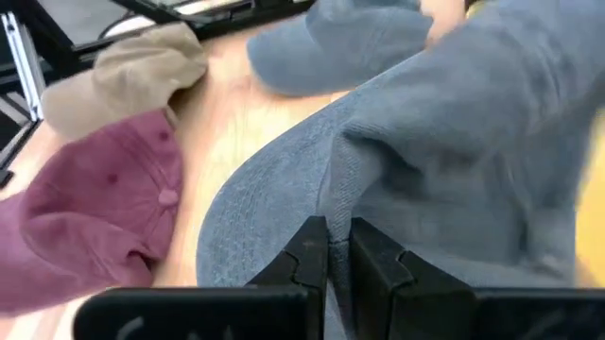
Query: How far back from the lens is the spot at pixel (42,132)?
A. 76.7 centimetres B. 43.0 centimetres
Result: B
Query: What distance separates the spot at pixel (8,208) from the camera?
A. 26.3 centimetres B. 44.0 centimetres
Result: A
Query: From the camera, how far is the spot at pixel (1,284)?
A. 24.3 centimetres B. 13.4 centimetres C. 44.0 centimetres D. 79.5 centimetres
Result: A
Query: Is the spot at pixel (33,148) in front of the spot at pixel (136,170), as seen from the camera?
A. Yes B. No
Result: B
Query: Any idea how far the spot at pixel (33,148) is from the spot at pixel (136,170)?
A. 63.7 centimetres B. 22.4 centimetres C. 37.8 centimetres
Result: B
